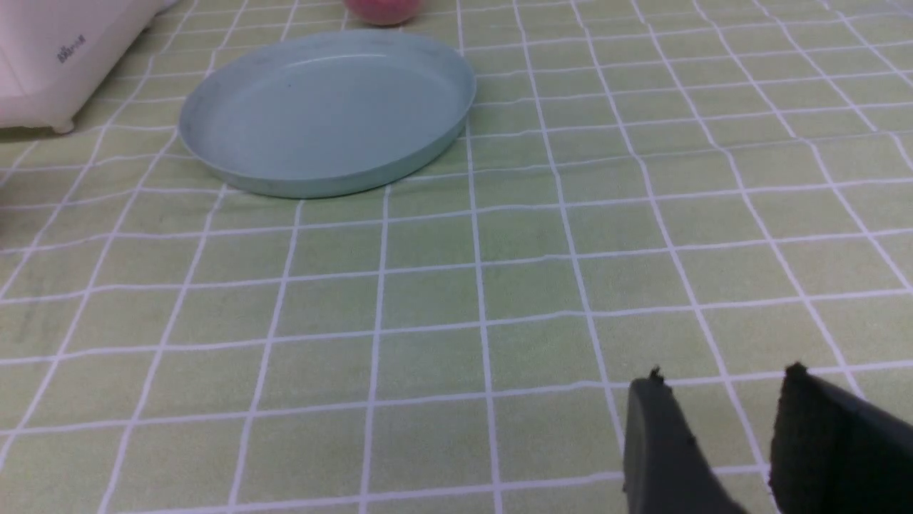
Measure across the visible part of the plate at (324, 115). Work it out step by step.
True size ≈ 18.5 cm
Opposite edges: (185, 145), (475, 84)
Size in the image = √((475 − 185)² + (145 − 84)²) = 296 px
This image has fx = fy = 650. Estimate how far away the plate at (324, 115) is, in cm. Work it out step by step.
Distance = focal length × true size ÷ size in the image = 650 × 18.5 ÷ 296 = 40.6 cm
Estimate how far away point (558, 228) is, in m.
0.336
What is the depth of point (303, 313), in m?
0.304
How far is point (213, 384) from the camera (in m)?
0.277
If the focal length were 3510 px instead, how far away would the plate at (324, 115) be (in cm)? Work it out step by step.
Distance = focal length × true size ÷ size in the image = 3510 × 18.5 ÷ 296 = 219.4 cm
